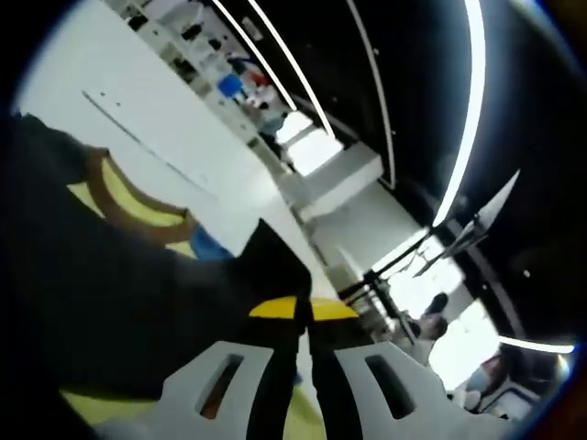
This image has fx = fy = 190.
what's the real distance the point at 193,144 to the point at 315,82
A. 4.706 meters
B. 1.083 meters
C. 2.258 meters
D. 9.809 meters
Answer: A. 4.706 meters
Say the depth of the point at 315,82.
A. 3.872 meters
B. 6.509 meters
Answer: A. 3.872 meters
What's the camera depth reading for the point at 215,60?
A. 0.933 meters
B. 0.644 meters
C. 1.350 meters
Answer: C. 1.350 meters
Let me check the distance from the point at 218,172 to the point at 326,324.
A. 0.216 meters
B. 0.361 meters
Answer: B. 0.361 meters
